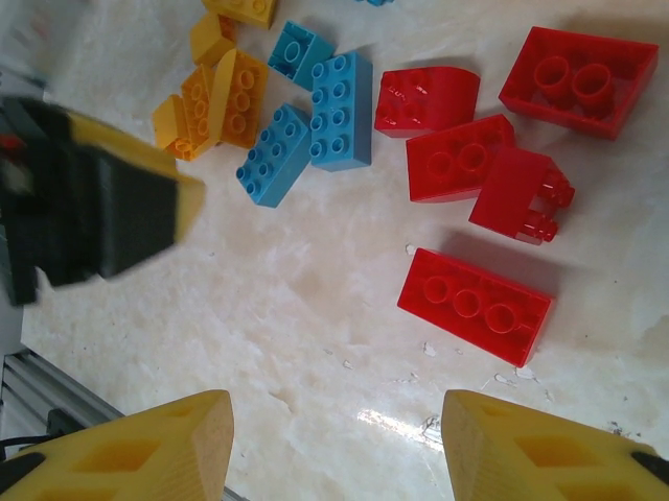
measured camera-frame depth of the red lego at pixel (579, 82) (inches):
6.5
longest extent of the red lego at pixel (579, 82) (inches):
1.9
